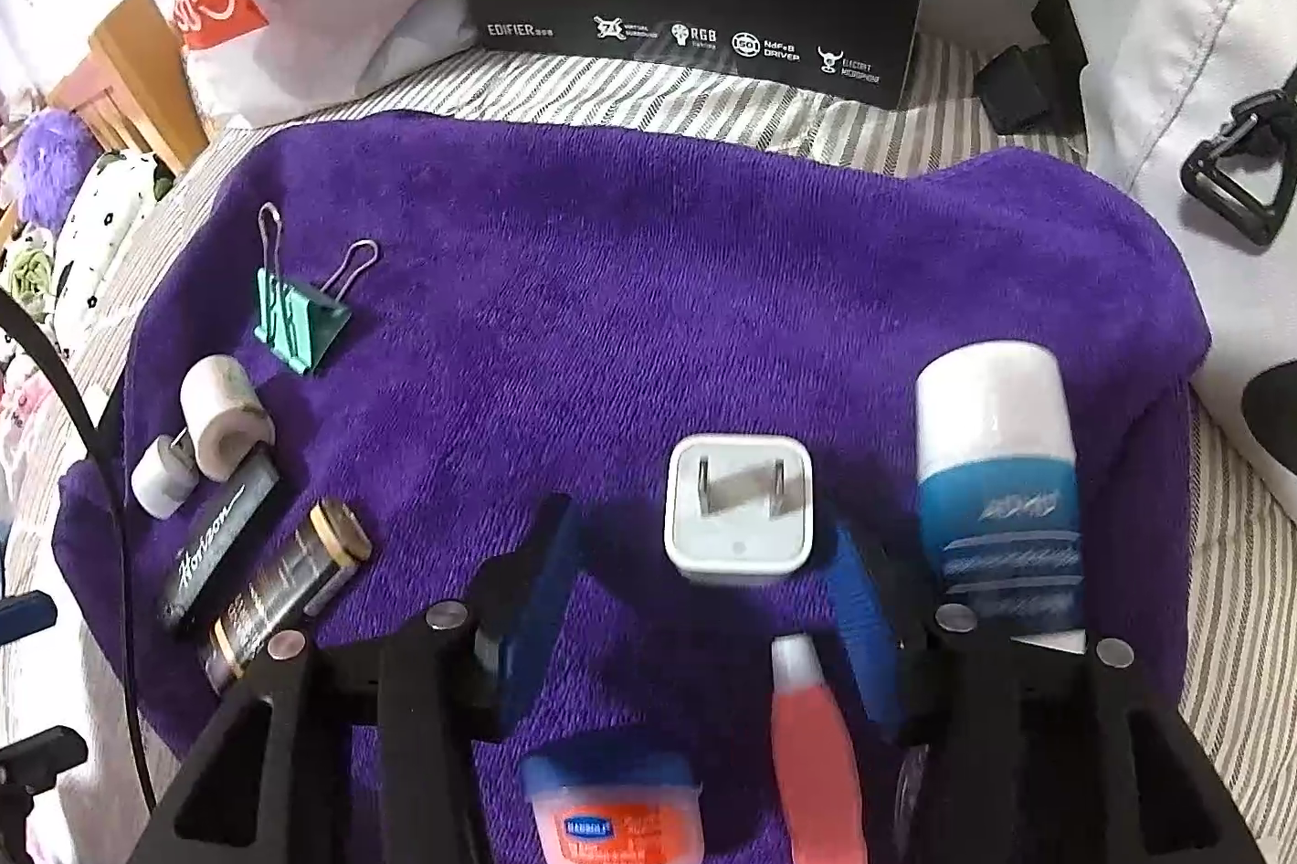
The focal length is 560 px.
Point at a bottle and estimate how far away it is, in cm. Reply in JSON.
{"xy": [997, 454], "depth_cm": 9.5}
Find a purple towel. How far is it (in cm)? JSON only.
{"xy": [571, 301], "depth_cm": 15.9}
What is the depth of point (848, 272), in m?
0.143
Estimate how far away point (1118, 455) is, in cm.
10.9
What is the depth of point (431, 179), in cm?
16.7
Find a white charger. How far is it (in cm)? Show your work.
Position in the image: (738, 495)
Edges: (666, 508), (812, 512)
Span in the image = sqrt((812 - 666)^2 + (512 - 508)^2) = 146 px
Real span ≈ 2.7 cm
Depth = focal length * real span / span in the image = 560 * 2.7 / 146 = 10.4 cm
